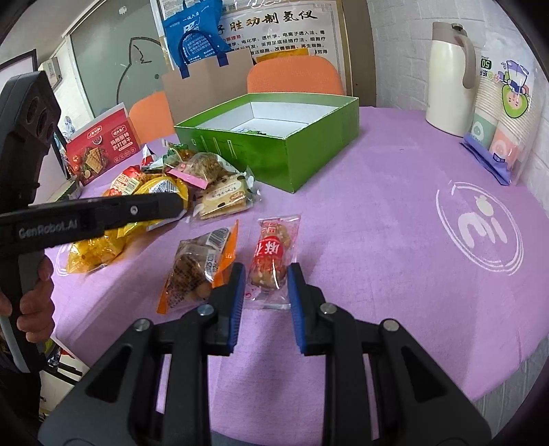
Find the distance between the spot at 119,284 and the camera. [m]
Close to 0.185 m.
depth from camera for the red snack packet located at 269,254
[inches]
It's about 4.8 in away.
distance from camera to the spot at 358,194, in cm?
The spot at 358,194 sits about 21.8 cm away.
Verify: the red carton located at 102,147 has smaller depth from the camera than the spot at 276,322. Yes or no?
no
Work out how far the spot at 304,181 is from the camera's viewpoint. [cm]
It's about 24.8 cm away.
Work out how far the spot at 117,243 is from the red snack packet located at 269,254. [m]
I get 0.203 m.
